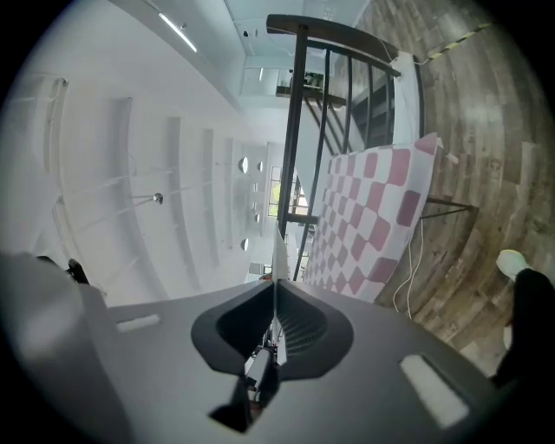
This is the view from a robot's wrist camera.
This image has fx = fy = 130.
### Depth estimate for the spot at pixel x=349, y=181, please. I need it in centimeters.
I'd say 52.7 centimeters.

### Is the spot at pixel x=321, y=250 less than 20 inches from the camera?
nope

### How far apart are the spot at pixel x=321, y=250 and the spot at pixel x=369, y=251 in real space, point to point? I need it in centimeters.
~46.3 centimeters

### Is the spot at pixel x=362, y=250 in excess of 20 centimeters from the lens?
yep

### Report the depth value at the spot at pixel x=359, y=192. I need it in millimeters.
It's 448 millimeters away.

